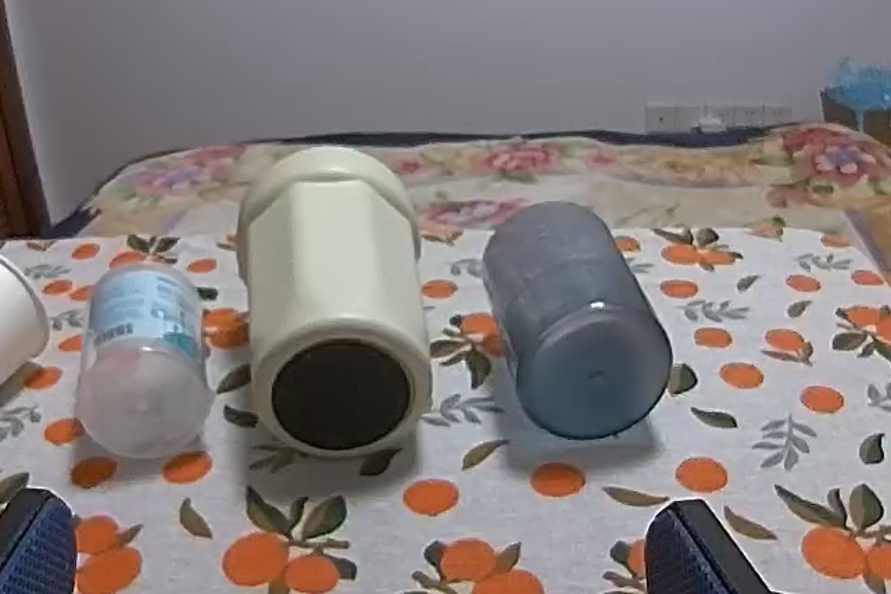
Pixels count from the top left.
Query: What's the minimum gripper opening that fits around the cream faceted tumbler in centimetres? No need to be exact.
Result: 7
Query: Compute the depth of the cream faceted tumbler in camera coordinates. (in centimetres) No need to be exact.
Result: 35
